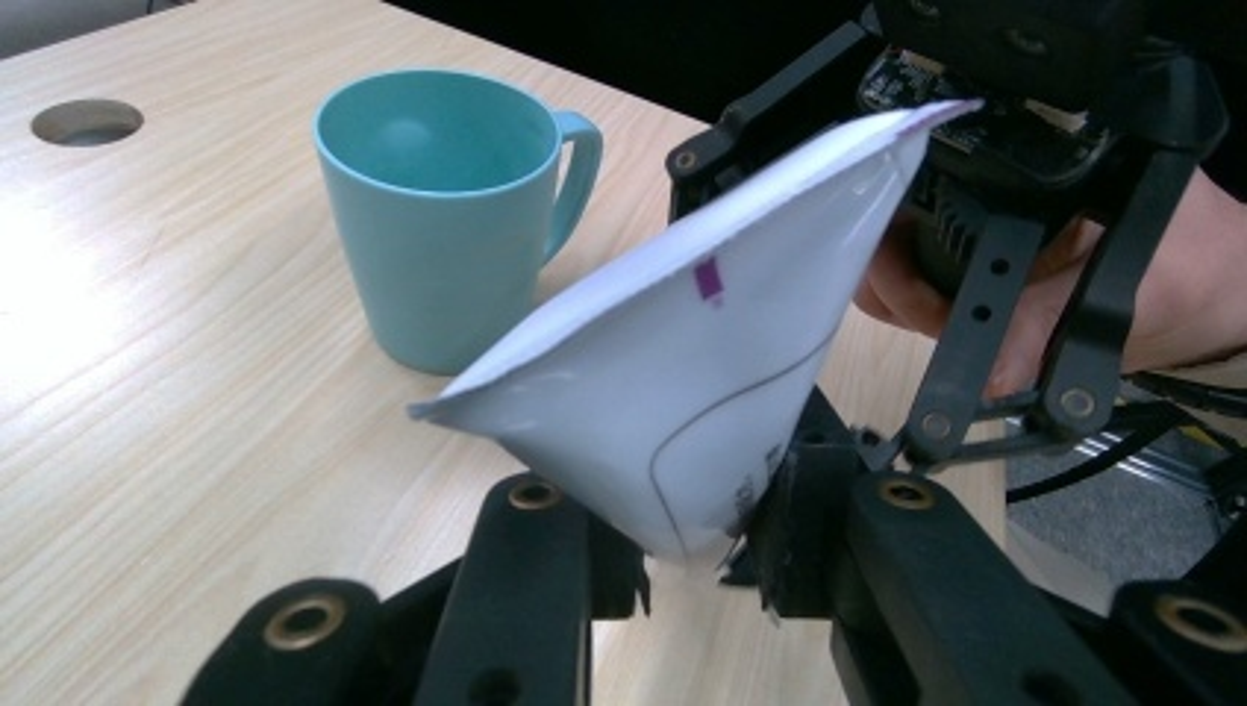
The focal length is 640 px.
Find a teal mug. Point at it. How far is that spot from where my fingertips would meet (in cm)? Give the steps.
Where the fingertips would meet: at (681, 389), depth ≈ 11.2 cm
Teal mug: at (439, 142), depth ≈ 27.2 cm
Forward = object depth − fingertip depth = 27.2 − 11.2 = 16.0 cm
Right of the fingertips ≈ -8.8 cm
Down from the fingertips ≈ -9.6 cm
Total distance = √(forward² + right² + down²) = √(16.0² + (-8.8)² + (-9.6)²) = 20.6 cm
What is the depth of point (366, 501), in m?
0.237
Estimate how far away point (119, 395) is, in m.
0.247
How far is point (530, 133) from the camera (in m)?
0.258
